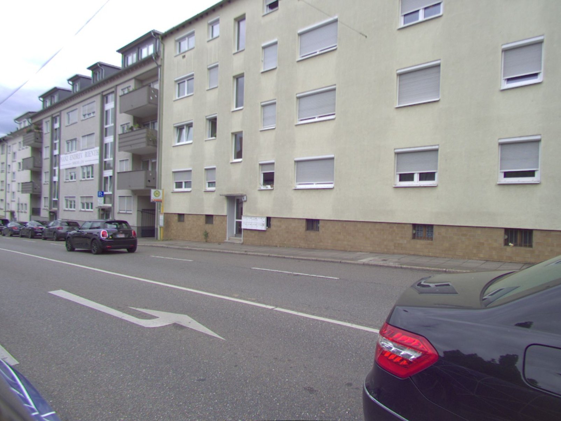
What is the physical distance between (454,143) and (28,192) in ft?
150

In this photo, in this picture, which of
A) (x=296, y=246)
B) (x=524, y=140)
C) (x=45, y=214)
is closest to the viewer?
(x=524, y=140)

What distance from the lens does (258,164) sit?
17.8m

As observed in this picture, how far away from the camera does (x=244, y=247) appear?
17431mm

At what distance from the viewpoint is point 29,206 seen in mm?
43783

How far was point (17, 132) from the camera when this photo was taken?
151 ft

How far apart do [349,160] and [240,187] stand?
6685 mm

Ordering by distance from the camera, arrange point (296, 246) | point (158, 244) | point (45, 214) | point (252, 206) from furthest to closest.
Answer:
1. point (45, 214)
2. point (158, 244)
3. point (252, 206)
4. point (296, 246)

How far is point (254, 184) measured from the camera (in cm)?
1793

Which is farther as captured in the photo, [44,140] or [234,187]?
[44,140]

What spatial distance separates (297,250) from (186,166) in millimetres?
10401

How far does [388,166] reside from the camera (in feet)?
43.0

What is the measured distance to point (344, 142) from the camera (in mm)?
14407

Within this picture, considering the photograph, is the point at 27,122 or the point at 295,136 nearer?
the point at 295,136

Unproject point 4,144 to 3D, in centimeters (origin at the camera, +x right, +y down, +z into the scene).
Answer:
(-4013, -938, 5296)

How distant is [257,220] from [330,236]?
443 cm

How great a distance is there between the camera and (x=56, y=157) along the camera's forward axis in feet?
126

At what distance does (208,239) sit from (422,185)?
41.2 ft

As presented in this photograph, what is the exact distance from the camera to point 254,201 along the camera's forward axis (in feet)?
58.9

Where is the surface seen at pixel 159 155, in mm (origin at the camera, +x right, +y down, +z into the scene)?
(-8201, -3640, 24242)

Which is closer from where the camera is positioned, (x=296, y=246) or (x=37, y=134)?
(x=296, y=246)

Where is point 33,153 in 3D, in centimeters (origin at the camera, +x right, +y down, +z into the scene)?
(-2981, -674, 4378)

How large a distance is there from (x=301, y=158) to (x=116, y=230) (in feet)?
27.0
